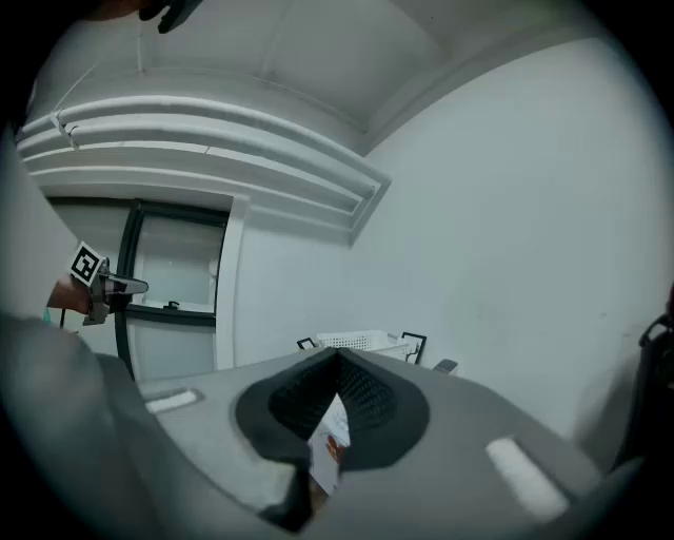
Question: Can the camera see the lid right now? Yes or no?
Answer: no

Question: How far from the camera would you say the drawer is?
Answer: no drawer visible

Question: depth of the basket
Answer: about 802 mm

